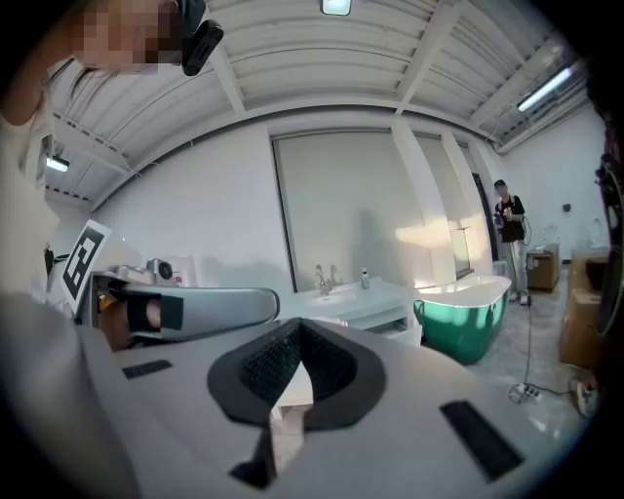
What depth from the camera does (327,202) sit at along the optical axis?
4.527ft

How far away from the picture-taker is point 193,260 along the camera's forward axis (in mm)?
1166

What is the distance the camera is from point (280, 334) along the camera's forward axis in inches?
3.24

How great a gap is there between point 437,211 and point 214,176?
7.578 feet

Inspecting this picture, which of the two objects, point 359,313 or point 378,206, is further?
point 378,206

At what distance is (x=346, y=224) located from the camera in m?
1.358

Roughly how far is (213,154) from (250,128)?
49.3 cm

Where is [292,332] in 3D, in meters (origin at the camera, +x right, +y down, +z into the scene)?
(-0.009, 0.058, 0.092)

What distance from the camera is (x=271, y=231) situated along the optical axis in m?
1.189

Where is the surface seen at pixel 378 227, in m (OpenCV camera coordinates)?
(0.708, -0.197, 1.359)

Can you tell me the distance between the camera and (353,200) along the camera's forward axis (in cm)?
138.7

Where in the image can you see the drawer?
(400, 329)

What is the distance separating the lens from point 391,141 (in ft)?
4.899

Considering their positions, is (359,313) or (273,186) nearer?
(359,313)

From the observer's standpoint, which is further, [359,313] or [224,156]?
[224,156]

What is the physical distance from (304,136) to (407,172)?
1.274m

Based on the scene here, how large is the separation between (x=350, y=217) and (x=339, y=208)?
14.0cm

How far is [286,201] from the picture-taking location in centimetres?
137.9
